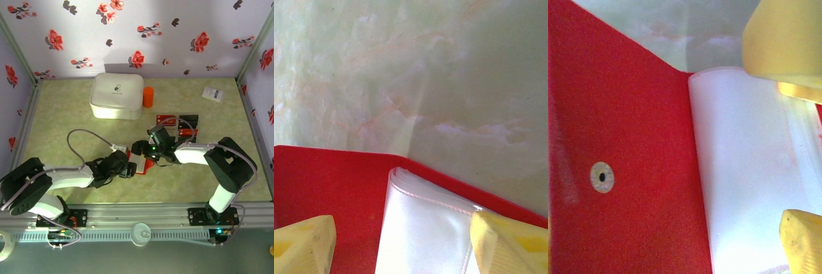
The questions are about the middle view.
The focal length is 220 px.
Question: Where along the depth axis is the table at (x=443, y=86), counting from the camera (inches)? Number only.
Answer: 4.3

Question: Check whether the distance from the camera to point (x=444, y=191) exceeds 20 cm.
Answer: Nope

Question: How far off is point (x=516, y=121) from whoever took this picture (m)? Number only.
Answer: 0.089

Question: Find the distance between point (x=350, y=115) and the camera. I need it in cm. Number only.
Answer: 16.2

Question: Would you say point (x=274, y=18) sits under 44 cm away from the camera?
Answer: Yep

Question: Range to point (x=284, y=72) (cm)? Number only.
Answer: 23.7

